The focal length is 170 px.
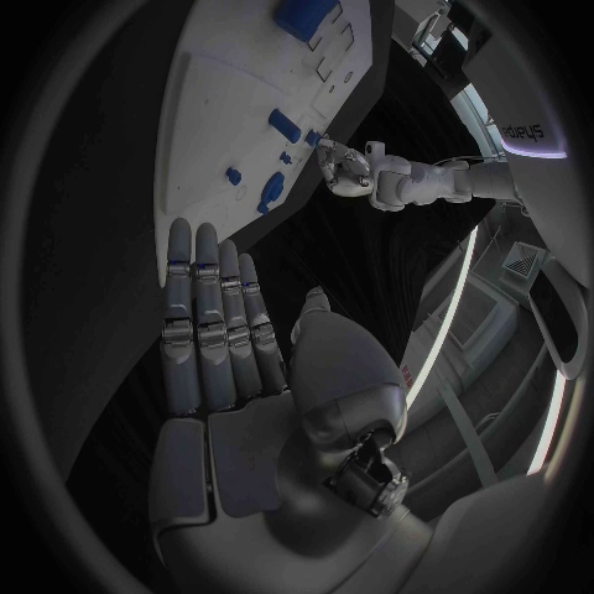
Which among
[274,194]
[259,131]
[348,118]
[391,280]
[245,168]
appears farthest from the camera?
[391,280]

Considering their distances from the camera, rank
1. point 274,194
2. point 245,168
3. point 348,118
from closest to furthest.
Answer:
point 245,168 < point 274,194 < point 348,118

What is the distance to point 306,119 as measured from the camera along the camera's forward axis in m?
0.219

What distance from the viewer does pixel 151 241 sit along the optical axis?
0.133m

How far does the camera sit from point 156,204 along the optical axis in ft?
0.361

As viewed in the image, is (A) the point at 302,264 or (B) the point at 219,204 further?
(A) the point at 302,264

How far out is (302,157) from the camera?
33.6 centimetres

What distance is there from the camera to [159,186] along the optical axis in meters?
0.100

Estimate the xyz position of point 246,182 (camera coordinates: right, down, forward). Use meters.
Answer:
(-0.067, -0.134, 0.218)

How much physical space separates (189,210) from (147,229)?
49 mm

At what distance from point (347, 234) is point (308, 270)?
0.973ft

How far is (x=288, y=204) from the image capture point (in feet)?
1.860

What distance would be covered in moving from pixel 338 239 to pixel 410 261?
32.05 inches

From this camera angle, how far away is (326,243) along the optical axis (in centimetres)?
91.2

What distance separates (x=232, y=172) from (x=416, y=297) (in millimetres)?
1690

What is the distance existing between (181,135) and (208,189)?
6.6 centimetres

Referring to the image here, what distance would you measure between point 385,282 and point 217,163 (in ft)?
3.802

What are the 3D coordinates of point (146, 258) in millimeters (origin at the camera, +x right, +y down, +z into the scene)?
(-159, -33, 138)

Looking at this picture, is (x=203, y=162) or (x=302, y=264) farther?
(x=302, y=264)

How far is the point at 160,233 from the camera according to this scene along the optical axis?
131 mm

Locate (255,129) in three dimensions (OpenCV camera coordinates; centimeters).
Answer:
(-3.9, -14.1, 14.0)

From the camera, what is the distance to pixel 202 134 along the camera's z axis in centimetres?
9.3

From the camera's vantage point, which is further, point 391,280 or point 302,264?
point 391,280
